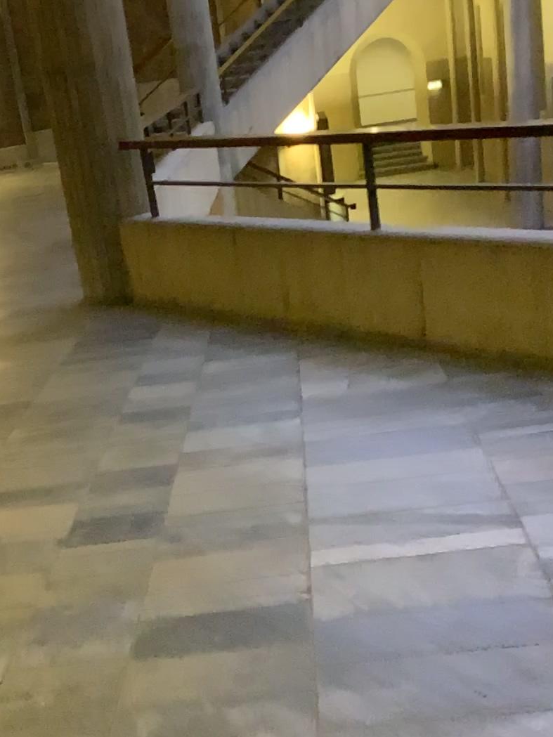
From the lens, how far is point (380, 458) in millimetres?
3726

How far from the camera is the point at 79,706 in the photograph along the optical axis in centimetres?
251

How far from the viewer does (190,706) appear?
96.7 inches

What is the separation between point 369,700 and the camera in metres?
2.39

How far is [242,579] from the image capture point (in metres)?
3.01

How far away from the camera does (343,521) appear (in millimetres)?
3274

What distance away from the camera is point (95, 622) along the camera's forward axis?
2886mm

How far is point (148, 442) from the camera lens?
164 inches

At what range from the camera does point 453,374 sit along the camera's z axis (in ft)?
15.2
